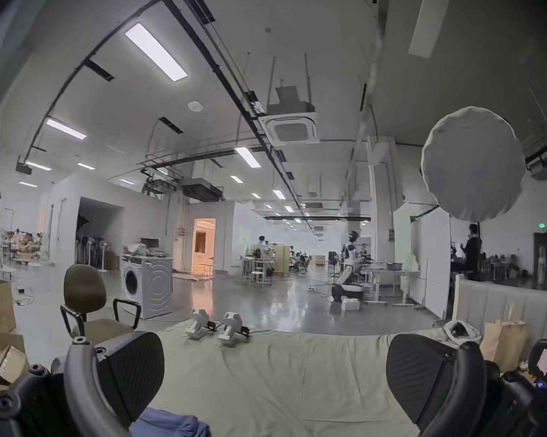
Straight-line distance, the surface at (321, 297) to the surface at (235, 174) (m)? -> About 5.97m
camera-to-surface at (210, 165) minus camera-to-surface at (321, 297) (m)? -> About 3.32m
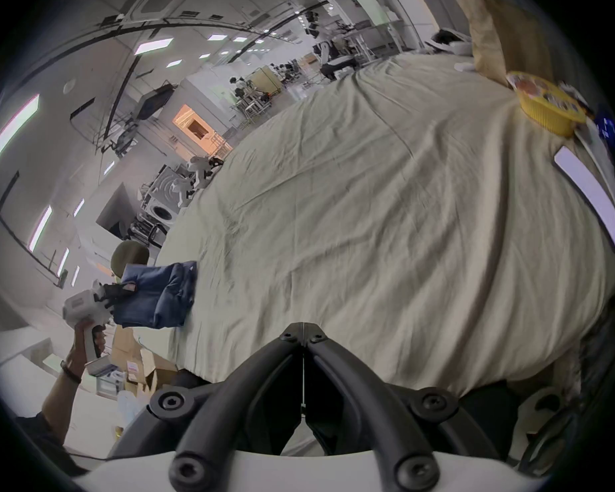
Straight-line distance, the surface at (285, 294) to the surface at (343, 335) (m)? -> About 0.09m
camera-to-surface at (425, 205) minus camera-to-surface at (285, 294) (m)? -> About -0.05m
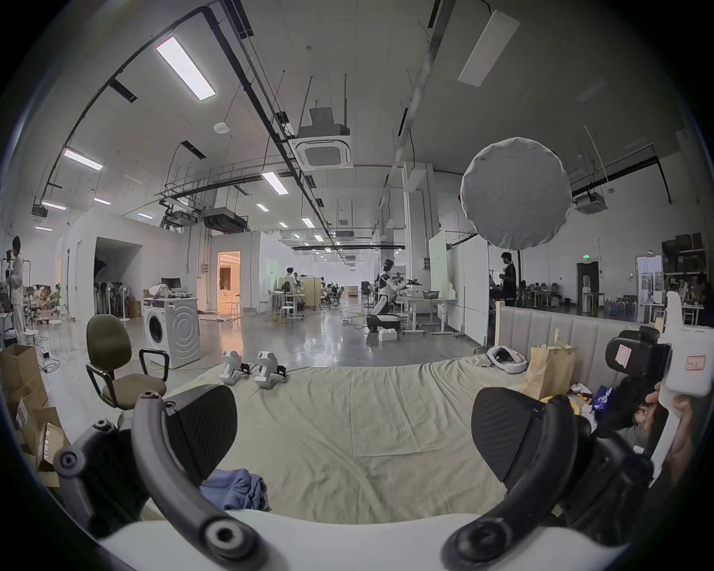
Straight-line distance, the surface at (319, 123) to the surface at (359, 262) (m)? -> About 4.59m
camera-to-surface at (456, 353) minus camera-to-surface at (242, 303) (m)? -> About -3.79m
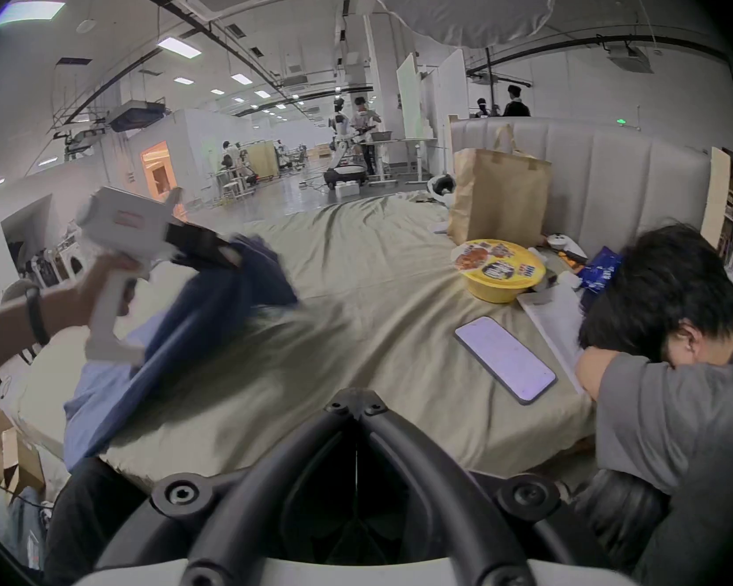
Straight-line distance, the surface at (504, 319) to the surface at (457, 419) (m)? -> About 0.21m
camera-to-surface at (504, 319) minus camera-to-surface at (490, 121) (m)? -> About -0.32m
